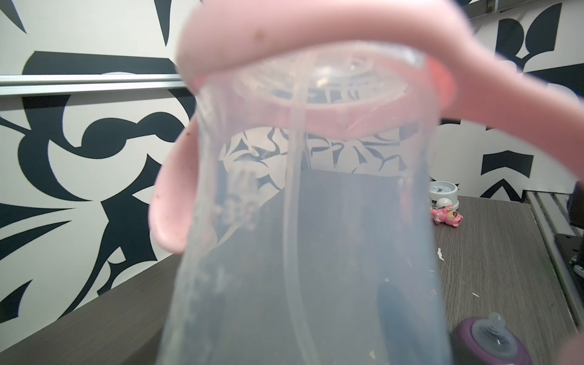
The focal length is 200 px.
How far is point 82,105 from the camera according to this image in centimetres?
42.0

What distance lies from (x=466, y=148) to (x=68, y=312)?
1034 millimetres

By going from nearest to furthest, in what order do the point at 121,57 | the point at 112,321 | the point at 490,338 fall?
the point at 490,338, the point at 112,321, the point at 121,57

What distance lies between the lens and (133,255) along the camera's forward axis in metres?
0.499

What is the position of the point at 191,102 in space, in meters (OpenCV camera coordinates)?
(-0.308, -0.197, 0.590)

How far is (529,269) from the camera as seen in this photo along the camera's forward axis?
34.5 cm

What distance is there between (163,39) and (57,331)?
59.1 centimetres

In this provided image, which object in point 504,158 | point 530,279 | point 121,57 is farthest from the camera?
point 504,158

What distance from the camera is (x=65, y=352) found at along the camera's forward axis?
1.084ft

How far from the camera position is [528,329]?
264 millimetres

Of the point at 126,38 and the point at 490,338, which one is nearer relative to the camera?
the point at 490,338

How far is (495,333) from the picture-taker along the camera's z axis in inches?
9.27

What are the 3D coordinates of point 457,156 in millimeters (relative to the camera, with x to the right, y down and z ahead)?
(479, -54, 614)

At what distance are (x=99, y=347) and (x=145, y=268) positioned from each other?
0.205 metres

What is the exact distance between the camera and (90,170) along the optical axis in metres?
0.438

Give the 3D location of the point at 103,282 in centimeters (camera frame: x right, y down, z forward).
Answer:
(-43.8, 22.5, 45.9)

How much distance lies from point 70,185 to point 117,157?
9.4cm

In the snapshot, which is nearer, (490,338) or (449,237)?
(490,338)

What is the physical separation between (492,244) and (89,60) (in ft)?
2.873

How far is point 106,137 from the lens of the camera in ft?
1.489

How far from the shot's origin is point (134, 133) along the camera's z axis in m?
0.493

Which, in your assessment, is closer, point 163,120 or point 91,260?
point 91,260

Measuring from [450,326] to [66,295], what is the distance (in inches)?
27.45
